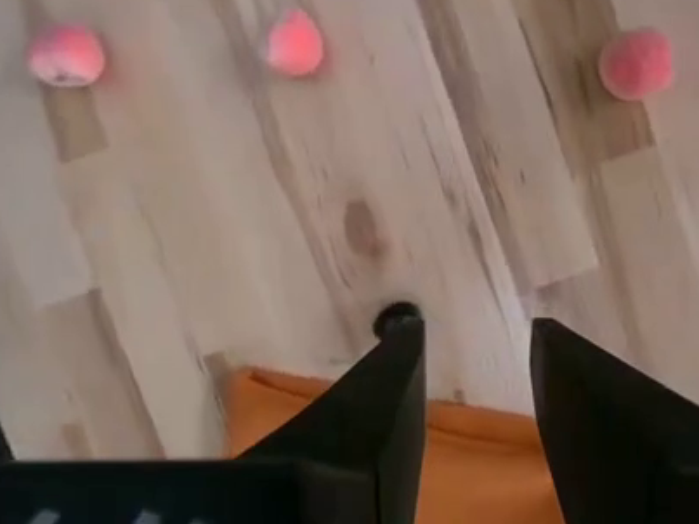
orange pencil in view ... false
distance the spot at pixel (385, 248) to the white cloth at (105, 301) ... no white cloth in this image
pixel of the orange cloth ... (457, 427)
